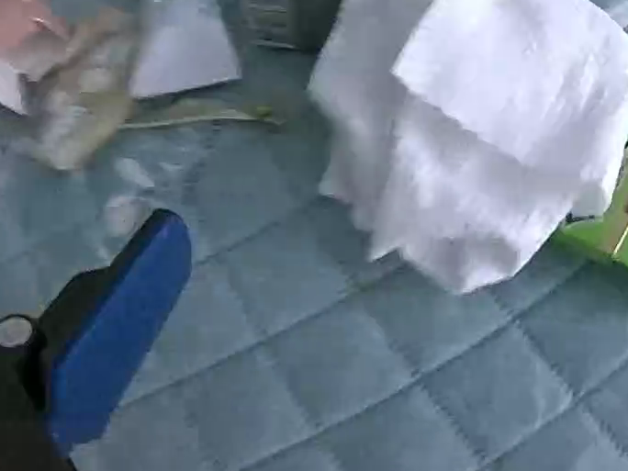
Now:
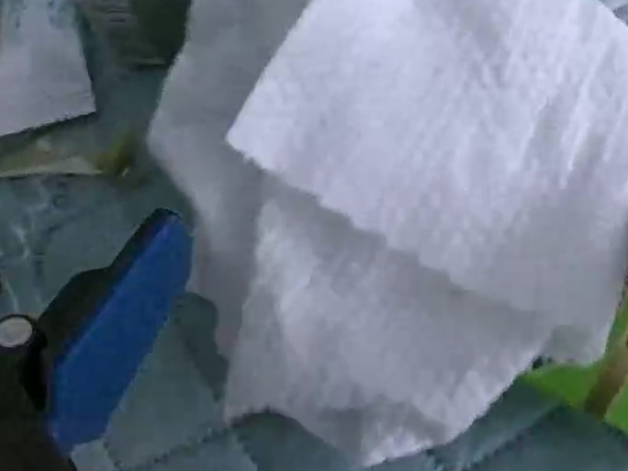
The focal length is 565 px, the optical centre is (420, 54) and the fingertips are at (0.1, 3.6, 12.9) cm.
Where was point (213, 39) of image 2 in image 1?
[360, 23]
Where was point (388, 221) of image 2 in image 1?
[481, 126]
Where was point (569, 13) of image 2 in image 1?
[582, 14]
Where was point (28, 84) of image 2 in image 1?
[180, 57]
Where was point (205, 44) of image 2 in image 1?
[354, 27]
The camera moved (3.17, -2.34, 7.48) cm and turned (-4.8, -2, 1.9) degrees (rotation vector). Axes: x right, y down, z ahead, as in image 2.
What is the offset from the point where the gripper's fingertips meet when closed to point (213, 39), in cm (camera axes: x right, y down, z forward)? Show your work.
Match in image 1: (360, 23)
Lens distortion: small
Corrected for the turn = (360, 23) rotated by (4.8, 2, -1.9) degrees = (378, -23)
Disparity in x = 378 − 213 = 165 px
Pixels from centre = 378 − 420 = -42 px
Depth = (focal length × move right − pixels from centre × move ahead) ÷ disparity = (565 × 3.17 − (-42) × 7.48) ÷ 165 = (1791.05 − (-314.16)) ÷ 165 = 2105.21 ÷ 165 = 12.8 cm
Right of the camera ≈ -4.9 cm
Down from the camera ≈ -0.4 cm
Offset = (right, down, depth) − fingertips = (-4.9, -0.4, 12.8) − (0.1, 3.6, 12.9) = (-5.0, -4.0, -0.1) cm
Between the fingers? no
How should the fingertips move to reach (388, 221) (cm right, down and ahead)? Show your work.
Match in image 1: (481, 126)
Lens distortion: small
Corrected for the turn = (481, 126) rotated by (4.8, 2, -1.9) degrees = (502, 76)
Disparity in y = 76 − 221 = -145 px
Pixels from centre = 76 − 54 = 22 px
Depth = (focal length × move down − pixels from centre × move ahead) ÷ disparity = (565 × (-2.34) − 22 × 7.48) ÷ (-145) = (-1322.1 − 164.56) ÷ (-145) = -1486.66 ÷ (-145) = 10.3 cm
Right of the camera = (x − centre x) × depth ÷ focal length = (388 − 420) × 10.3 ÷ 565 = -0.6 cm
Down from the camera = (y − centre y) × depth ÷ focal length = (221 − 54) × 10.3 ÷ 565 = 3.0 cm
Offset = (right, down, depth) − fingertips = (-0.6, 3.0, 10.3) − (0.1, 3.6, 12.9) = (-0.7, -0.6, -2.6) cm
Between the fingers? maybe
